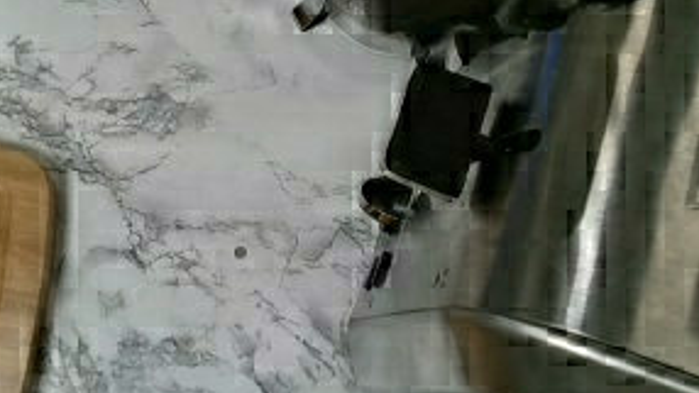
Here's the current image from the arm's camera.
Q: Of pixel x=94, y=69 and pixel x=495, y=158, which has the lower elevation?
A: pixel x=94, y=69
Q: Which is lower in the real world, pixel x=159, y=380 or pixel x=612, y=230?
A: pixel x=159, y=380
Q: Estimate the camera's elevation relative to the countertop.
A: roughly 36.9cm
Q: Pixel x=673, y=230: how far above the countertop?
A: roughly 18.7cm
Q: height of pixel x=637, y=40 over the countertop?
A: roughly 18.6cm
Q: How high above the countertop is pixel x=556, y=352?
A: roughly 17.8cm
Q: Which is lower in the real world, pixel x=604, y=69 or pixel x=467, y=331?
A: pixel x=467, y=331
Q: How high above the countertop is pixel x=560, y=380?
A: roughly 17.6cm
